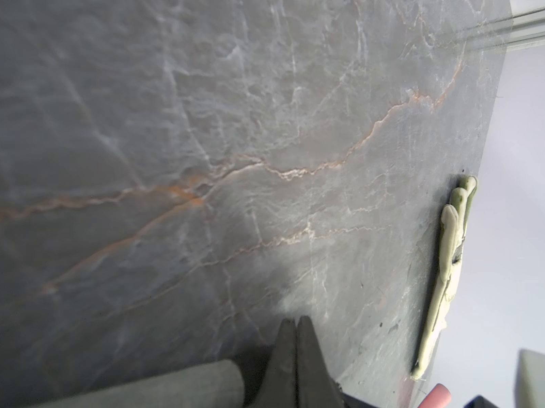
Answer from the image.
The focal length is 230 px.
Pixel x=242, y=40 sits 2.7in from the camera.
Along the camera's viewing axis, pixel x=166, y=342 is 2.9in out.
In camera coordinates, pixel x=376, y=28 has a depth of 4.2in.
Pixel x=124, y=189 lies at roughly 2.3in from the camera.
The range from the camera to pixel x=271, y=142 is 3.2in.
The distance from the camera to pixel x=151, y=267 is 2.6in.
The depth of pixel x=254, y=113 is 3.0in.
